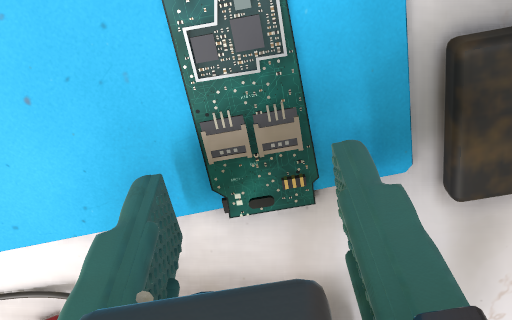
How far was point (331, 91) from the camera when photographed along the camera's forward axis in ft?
0.53

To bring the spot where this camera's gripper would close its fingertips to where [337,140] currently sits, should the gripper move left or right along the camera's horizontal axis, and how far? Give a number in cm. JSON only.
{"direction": "right", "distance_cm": 3.1}

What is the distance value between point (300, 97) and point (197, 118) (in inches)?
1.46

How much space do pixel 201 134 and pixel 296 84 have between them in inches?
1.50

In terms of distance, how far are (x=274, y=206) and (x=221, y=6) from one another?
0.08 meters

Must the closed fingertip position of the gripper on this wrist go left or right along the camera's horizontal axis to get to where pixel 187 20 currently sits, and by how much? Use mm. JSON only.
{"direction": "left", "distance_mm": 21}

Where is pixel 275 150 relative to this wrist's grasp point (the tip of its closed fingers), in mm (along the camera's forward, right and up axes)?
(10, 8, 15)

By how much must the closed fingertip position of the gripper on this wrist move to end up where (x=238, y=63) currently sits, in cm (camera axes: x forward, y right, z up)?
(-0.5, -0.5, 4.3)

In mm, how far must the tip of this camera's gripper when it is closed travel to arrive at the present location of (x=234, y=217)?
30

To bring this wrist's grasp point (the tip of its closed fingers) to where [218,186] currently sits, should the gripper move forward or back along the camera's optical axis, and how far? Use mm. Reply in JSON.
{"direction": "forward", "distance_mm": 19}

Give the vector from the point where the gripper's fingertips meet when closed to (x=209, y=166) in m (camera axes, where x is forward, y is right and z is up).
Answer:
(0.015, -0.016, 0.009)

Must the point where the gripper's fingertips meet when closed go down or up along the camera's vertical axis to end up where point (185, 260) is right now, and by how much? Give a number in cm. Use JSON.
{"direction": "down", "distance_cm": 3.3}

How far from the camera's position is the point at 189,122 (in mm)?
165

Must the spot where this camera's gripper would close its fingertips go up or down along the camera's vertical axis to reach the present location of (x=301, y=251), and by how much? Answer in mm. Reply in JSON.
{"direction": "down", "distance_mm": 29}

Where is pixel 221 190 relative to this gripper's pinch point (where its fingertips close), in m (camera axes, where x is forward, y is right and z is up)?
(0.020, -0.012, -0.001)

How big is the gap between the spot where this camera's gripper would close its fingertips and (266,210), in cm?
2.7

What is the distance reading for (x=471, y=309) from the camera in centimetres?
8.2

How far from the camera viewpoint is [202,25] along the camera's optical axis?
0.479ft

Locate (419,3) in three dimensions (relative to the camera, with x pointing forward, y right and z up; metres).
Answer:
(0.149, 0.053, 0.051)

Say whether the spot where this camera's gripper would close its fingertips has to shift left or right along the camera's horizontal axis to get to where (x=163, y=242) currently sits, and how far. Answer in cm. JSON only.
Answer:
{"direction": "left", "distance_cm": 2.7}
